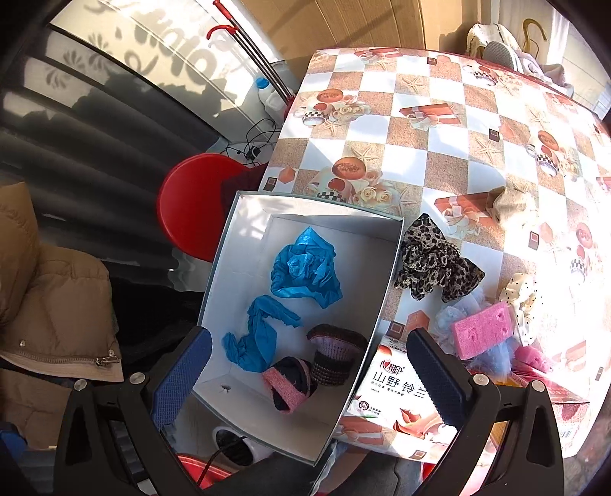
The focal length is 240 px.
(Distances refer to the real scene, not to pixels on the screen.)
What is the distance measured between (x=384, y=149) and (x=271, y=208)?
0.643 feet

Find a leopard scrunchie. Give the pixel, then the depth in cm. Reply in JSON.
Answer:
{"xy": [435, 263], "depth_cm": 23.5}

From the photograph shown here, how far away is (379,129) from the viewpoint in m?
0.327

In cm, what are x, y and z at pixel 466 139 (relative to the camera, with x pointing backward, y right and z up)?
(-27.0, 24.9, 19.0)

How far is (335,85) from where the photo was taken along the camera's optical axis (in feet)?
1.211

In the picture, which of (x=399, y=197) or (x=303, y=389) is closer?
(x=303, y=389)

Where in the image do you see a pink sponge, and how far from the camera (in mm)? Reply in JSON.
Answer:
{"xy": [482, 329], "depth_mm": 189}

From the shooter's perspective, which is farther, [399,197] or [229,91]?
[229,91]

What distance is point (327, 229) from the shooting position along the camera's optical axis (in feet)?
1.091

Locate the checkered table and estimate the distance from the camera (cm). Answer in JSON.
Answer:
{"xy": [438, 145], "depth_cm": 28.8}

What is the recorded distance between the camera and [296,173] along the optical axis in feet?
1.215

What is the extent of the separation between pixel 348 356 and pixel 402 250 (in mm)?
140

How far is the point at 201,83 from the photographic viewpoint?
690mm

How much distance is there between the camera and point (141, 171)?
819mm

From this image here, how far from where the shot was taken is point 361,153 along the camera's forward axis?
0.334 meters

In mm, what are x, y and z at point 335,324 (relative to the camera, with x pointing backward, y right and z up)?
(-309, 38, -87)

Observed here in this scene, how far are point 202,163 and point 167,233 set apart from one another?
21.8 cm

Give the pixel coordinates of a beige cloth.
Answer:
(511, 206)

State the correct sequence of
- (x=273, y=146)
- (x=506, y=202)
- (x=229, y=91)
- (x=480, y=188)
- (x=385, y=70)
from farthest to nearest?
(x=273, y=146) → (x=229, y=91) → (x=385, y=70) → (x=480, y=188) → (x=506, y=202)

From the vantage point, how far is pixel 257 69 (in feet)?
2.875

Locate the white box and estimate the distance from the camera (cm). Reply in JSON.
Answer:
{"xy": [244, 244], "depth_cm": 32.4}

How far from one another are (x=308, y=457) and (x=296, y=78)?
49.37 inches
